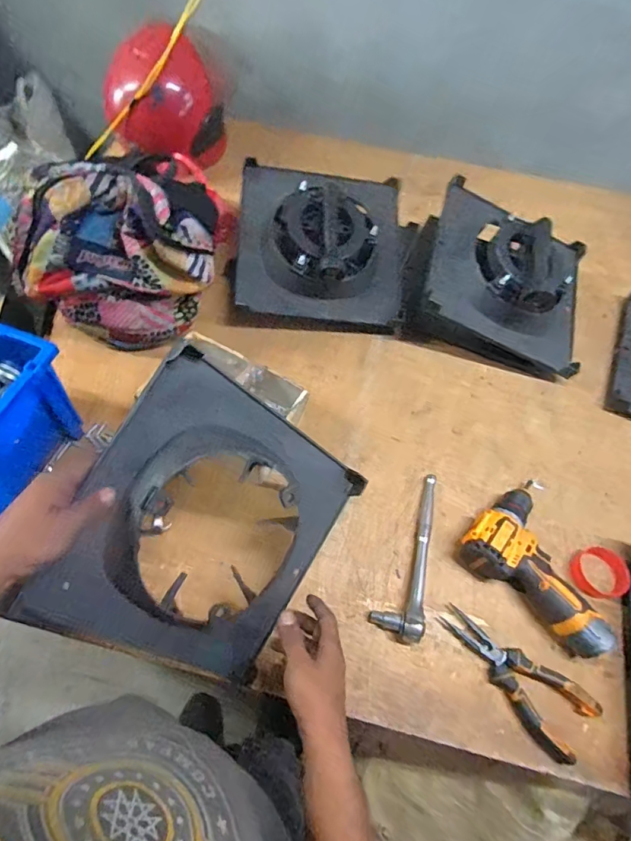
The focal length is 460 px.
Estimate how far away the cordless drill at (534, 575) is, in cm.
64.5
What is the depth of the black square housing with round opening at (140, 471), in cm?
50.7
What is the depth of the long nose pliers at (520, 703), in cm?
58.6
